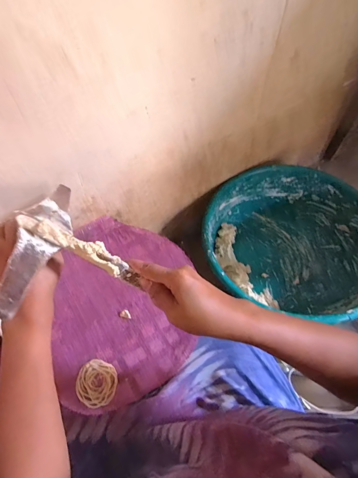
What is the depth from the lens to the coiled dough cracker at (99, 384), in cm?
53.3
